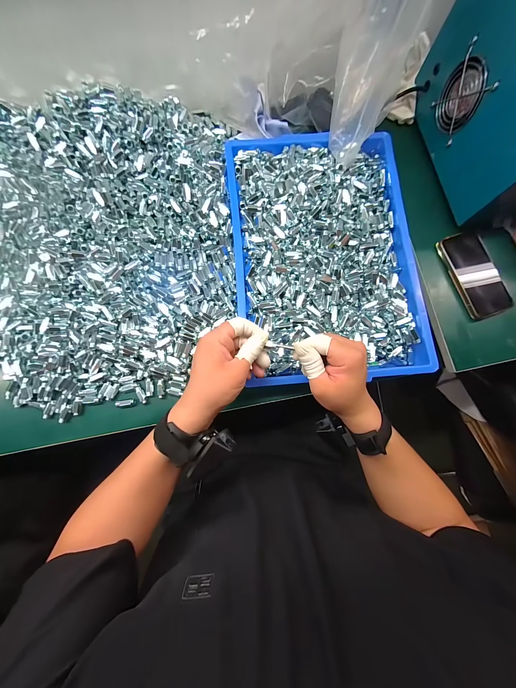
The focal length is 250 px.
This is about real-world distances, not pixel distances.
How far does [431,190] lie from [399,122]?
152 mm

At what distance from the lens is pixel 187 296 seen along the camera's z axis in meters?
0.417

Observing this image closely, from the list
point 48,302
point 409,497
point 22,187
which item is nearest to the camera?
point 409,497

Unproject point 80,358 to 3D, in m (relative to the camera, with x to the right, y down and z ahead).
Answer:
(-0.270, 0.022, 0.383)

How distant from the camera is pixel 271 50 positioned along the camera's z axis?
0.392 metres

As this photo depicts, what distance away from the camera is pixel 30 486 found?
510 mm

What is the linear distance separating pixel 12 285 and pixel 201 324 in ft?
1.013

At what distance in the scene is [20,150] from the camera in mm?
436

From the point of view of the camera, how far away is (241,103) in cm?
43.4

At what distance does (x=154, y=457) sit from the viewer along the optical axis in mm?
295

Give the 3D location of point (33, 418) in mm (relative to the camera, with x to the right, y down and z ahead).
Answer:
(-343, 114, 384)

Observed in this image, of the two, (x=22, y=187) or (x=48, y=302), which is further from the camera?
(x=22, y=187)

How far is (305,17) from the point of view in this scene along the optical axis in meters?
0.371

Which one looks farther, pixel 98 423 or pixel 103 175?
pixel 103 175

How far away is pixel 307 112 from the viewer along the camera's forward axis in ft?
1.470

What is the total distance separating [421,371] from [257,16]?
563mm

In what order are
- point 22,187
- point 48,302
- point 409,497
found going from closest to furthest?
point 409,497 < point 48,302 < point 22,187

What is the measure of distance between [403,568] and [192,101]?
758mm

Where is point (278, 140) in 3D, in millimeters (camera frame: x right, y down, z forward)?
(37, -360, 446)

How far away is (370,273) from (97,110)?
543 millimetres

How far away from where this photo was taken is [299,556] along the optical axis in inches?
9.10

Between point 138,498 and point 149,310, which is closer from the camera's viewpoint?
point 138,498

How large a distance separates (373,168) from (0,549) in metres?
0.940
